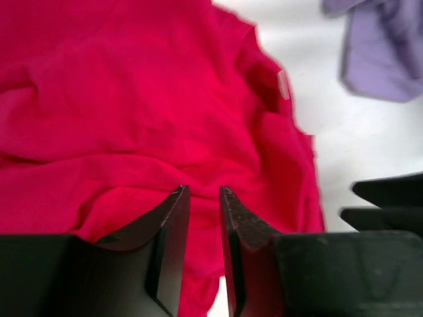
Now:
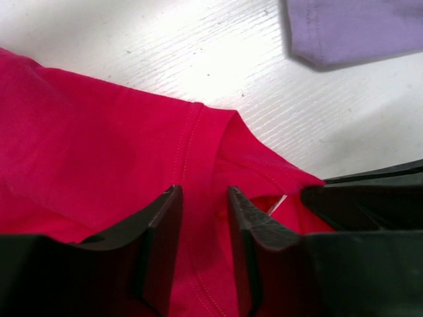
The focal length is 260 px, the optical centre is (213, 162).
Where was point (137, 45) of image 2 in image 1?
[272, 43]
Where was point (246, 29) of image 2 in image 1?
[324, 58]
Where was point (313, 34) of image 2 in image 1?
[354, 73]
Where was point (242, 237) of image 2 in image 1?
on the gripper
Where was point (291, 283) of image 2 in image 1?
on the gripper
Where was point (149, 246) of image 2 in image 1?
on the gripper
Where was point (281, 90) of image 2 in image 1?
[331, 97]
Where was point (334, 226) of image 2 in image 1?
moved
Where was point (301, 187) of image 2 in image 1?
moved
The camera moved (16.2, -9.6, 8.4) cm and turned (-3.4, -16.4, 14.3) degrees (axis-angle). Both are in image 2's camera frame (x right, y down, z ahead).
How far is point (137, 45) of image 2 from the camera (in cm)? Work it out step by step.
Same point in image 1: (272, 43)
Lens distortion: small
Without the rotation = (272, 43) rotated by (3.4, 16.4, -14.3) degrees = (321, -12)
Parallax in x = 321 − 137 = 184 px
Pixels from centre = 321 − 213 = 108 px
Depth = (focal length × move right − pixels from centre × move ahead) / parallax = (260 × 16.2 − 108 × 8.4) / 184 = (4212 − 907.2) / 184 = 3304.8 / 184 = 18.0 cm
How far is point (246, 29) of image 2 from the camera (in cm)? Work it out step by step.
Same point in image 1: (324, 58)
Lens distortion: small
Without the rotation = (324, 58) rotated by (3.4, 16.4, -14.3) degrees = (392, -21)
Parallax in x = 392 − 246 = 146 px
Pixels from centre = 392 − 213 = 179 px
Depth = (focal length × move right − pixels from centre × move ahead) / parallax = (260 × 16.2 − 179 × 8.4) / 146 = (4212 − 1503.6) / 146 = 2708.4 / 146 = 18.6 cm
